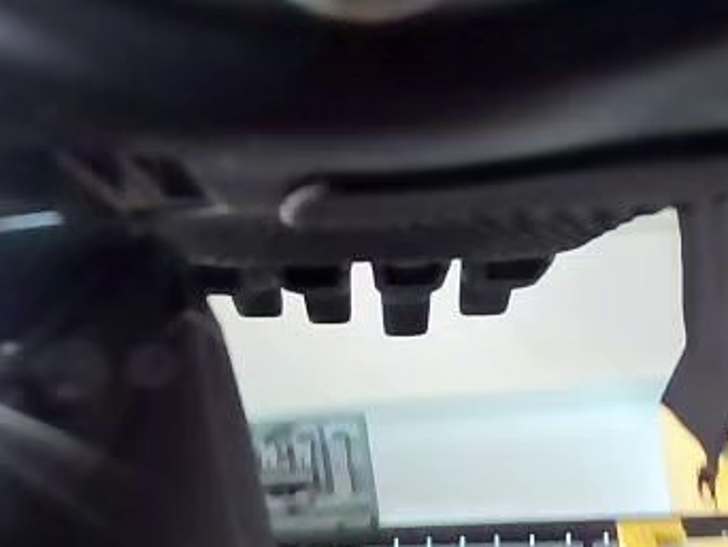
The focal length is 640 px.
Question: Range to the spot at (177, 501)? Roughly is fine.
Answer: It's about 0.06 metres away.

Question: Depth of the spot at (290, 220) from the viewer? Roughly is fine.
Answer: Roughly 0.06 metres from the viewpoint.

Question: Compute the norm of the vector from the spot at (503, 294) to the spot at (150, 167). Roughly is fine.
Answer: Roughly 0.08 metres.

Question: Determine the distance from the spot at (316, 220) to the spot at (258, 492). Roughly is fine.
Answer: About 0.03 metres.

Question: Q: distance between the spot at (290, 220) and the spot at (486, 118)? Roughly is fine.
Answer: It comes to 0.02 metres.

